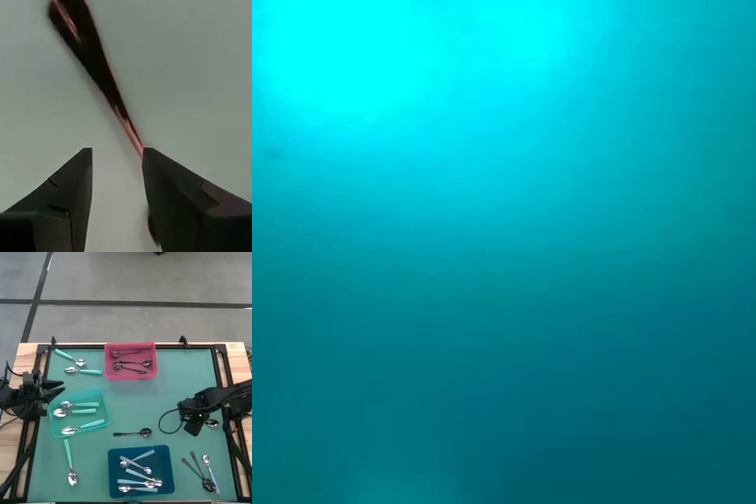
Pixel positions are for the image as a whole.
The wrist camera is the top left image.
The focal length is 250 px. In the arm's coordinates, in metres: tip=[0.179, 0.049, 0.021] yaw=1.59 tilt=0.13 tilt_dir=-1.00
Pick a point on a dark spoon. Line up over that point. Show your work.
Dark spoon: at (85, 50)
Spot straight below the gripper: (127, 131)
Offset right in the image ≈ -0.022 m
Offset up in the image ≈ 0.042 m
Image right, in the arm's axes = (cos(yaw), sin(yaw)) = (cos(1.59), sin(1.59)) = (-0.019, 1.000)
Image up, in the arm's axes = (-sin(yaw), cos(yaw)) = (-1.000, -0.019)
Move = offset right * image right + offset up * image up = -0.022 * (-0.019, 1.000) + 0.042 * (-1.000, -0.019) = (-0.042, -0.023) m
New position = tip + move = (0.179, 0.049) + (-0.042, -0.023) = (0.137, 0.026) m
Distance to move = sqrt((-0.042)^2 + (-0.023)^2) = 0.048 m
Lined up before the move (within 0.02 m)? 0.048 >= 0.02, so no
